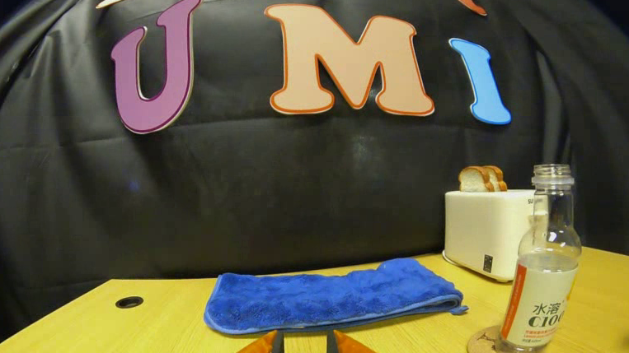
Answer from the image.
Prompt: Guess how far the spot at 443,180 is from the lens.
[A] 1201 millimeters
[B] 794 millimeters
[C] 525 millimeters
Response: C

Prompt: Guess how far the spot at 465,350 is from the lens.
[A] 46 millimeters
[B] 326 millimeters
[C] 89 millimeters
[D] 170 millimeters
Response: D

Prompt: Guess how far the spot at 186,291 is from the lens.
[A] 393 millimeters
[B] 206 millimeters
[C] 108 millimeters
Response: A

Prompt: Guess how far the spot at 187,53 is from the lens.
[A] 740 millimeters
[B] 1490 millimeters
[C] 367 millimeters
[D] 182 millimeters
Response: C

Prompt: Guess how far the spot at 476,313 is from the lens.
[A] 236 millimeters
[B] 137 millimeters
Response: A

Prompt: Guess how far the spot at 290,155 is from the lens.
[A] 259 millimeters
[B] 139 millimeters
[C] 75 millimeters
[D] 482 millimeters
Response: D

